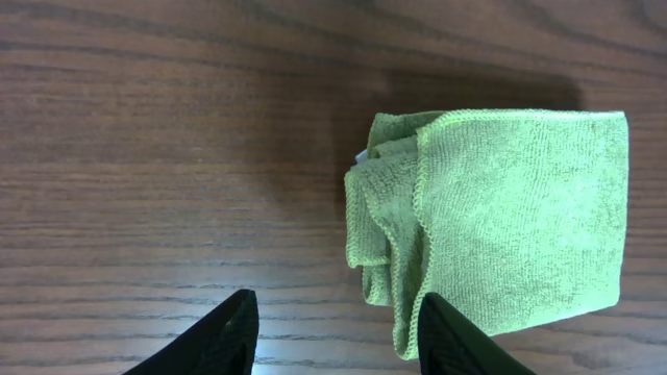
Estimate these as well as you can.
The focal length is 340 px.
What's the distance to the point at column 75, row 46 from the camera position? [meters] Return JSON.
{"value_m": 0.176}
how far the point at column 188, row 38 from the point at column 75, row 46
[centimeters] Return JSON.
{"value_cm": 5.7}
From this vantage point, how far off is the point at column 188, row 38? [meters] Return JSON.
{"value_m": 0.184}
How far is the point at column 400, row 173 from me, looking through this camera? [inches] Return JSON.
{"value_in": 6.2}
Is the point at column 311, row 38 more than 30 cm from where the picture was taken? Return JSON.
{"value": false}
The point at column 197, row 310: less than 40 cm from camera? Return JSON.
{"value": true}
